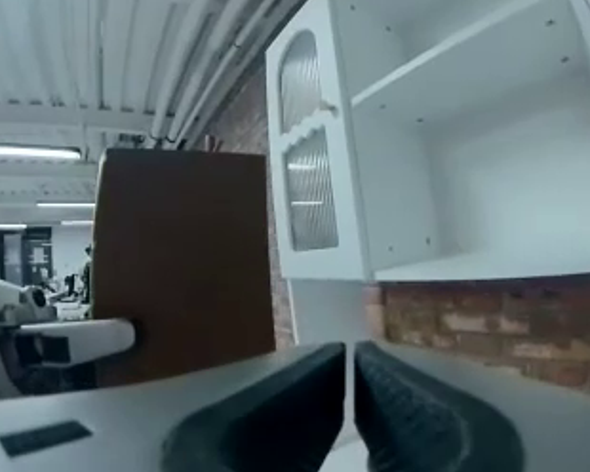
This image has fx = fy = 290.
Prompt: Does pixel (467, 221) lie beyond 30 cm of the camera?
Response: Yes

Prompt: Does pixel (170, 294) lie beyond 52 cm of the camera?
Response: No

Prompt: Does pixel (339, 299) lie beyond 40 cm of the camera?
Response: Yes

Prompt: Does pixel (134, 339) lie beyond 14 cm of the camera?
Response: Yes

